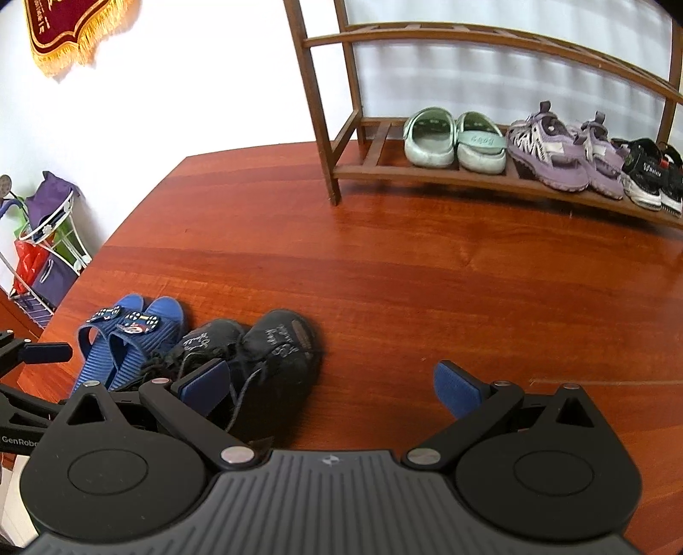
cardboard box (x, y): Not in this picture.
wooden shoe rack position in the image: [469, 179]
